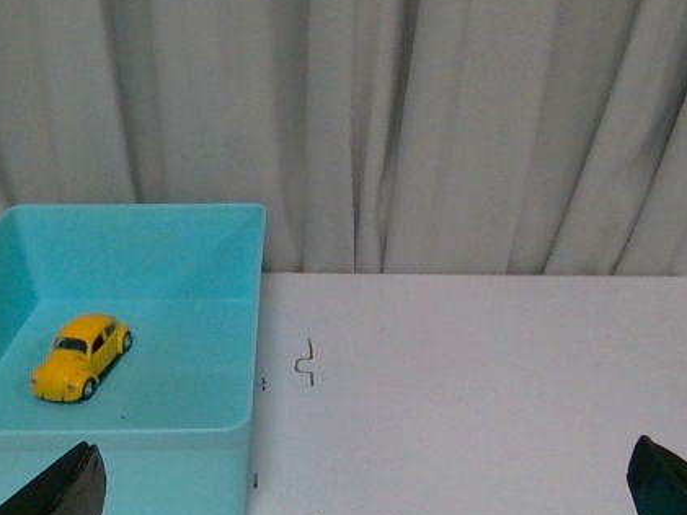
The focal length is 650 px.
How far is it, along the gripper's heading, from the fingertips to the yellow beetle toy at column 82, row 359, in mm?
Approx. 336 mm.
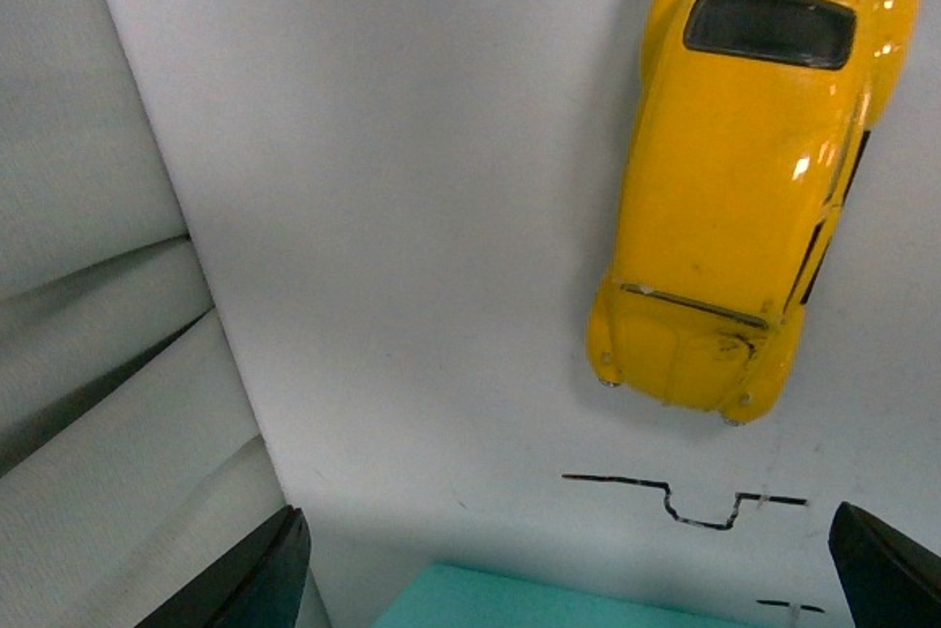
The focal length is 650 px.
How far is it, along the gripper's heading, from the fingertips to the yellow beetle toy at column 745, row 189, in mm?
Approx. 33 mm.
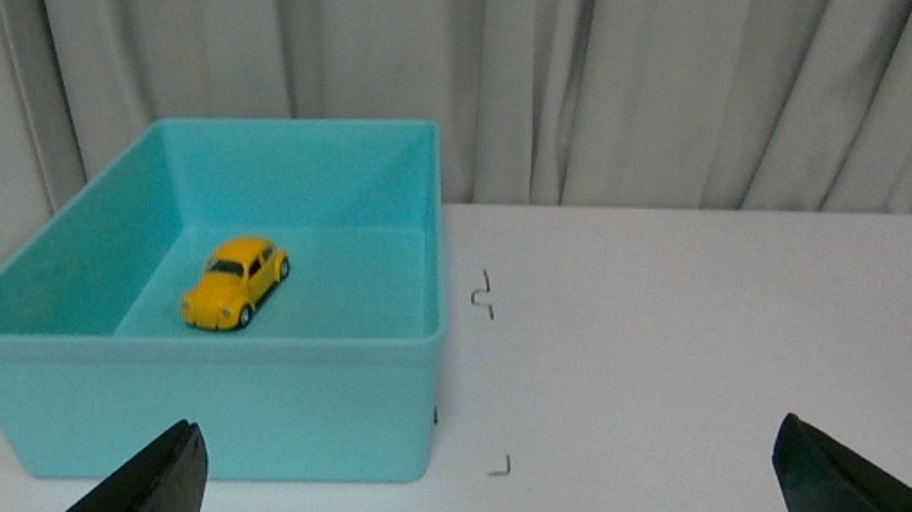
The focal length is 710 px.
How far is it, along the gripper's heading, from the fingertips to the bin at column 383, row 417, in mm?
Approx. 202 mm.
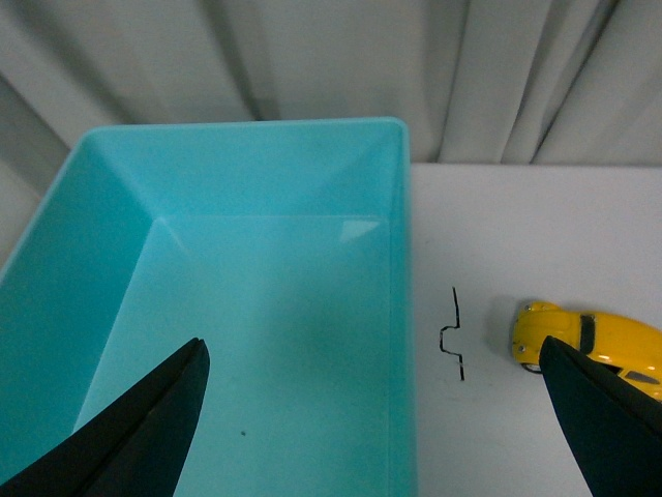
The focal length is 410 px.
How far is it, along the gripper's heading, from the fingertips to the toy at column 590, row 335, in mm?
Approx. 120 mm.
